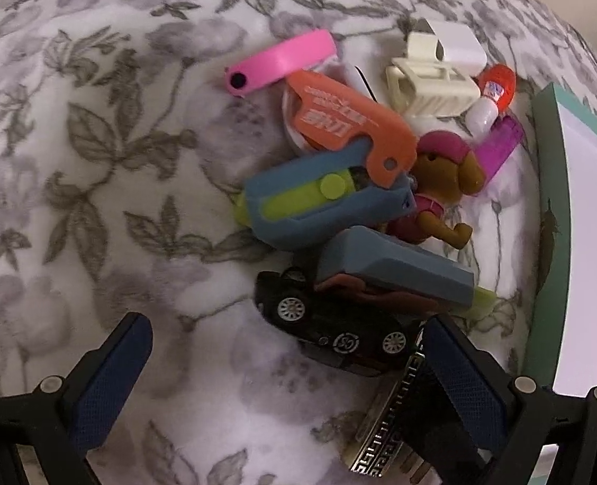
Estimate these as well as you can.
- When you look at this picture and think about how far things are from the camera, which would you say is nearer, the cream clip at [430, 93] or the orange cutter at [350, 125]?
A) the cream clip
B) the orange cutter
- B
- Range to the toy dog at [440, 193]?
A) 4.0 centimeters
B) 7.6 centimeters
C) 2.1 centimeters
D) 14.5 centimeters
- D
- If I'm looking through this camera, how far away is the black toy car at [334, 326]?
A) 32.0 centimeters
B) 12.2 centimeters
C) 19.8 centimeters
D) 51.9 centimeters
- B
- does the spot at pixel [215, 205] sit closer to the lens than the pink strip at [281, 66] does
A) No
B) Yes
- A
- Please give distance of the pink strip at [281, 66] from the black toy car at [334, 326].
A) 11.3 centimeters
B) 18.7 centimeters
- A
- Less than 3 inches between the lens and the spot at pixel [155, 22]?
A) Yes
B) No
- B
